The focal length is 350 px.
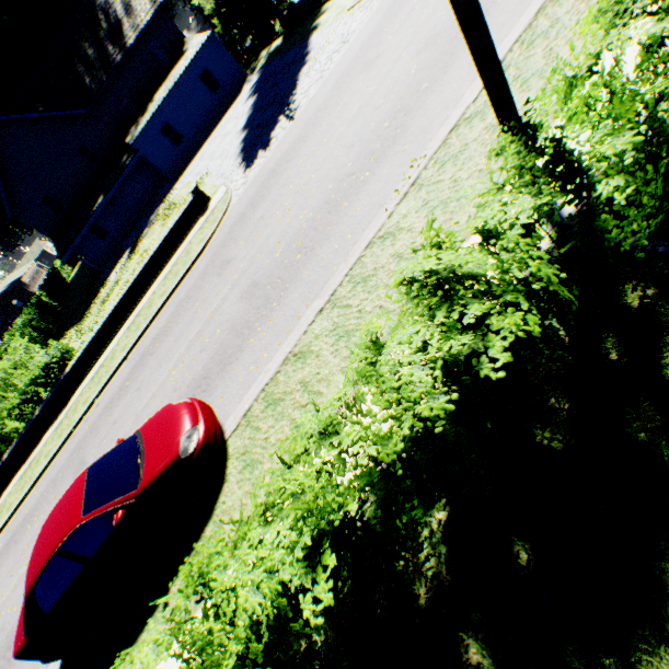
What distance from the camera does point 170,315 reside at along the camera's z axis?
41.2 feet

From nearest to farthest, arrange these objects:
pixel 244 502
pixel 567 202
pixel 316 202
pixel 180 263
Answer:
1. pixel 567 202
2. pixel 244 502
3. pixel 316 202
4. pixel 180 263

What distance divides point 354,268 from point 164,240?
501 inches

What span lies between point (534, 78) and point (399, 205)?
284 centimetres

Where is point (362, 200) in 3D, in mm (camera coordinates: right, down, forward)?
(617, -2917, 7694)

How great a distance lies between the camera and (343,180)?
874 centimetres

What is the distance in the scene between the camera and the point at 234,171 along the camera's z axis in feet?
53.2

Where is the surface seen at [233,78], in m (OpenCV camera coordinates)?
(-7.94, -20.12, 27.54)

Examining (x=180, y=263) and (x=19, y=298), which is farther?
(x=19, y=298)

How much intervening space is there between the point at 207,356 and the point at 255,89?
21.6 m

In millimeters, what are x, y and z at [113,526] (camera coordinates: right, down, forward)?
(-3623, 3141, 5664)

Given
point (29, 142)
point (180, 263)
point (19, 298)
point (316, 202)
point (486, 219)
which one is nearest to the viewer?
point (486, 219)

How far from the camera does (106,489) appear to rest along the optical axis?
19.3 feet

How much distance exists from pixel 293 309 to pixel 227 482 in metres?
3.55

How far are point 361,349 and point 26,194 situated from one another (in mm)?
36318

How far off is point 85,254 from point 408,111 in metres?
33.0

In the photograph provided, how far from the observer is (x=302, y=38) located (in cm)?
2048

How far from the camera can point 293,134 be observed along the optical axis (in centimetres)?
1300

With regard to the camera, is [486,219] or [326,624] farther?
[326,624]

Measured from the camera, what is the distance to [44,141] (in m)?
26.9

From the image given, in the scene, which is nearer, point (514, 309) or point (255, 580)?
point (514, 309)

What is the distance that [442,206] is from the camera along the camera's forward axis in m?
5.78

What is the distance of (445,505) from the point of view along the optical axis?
3.46 metres
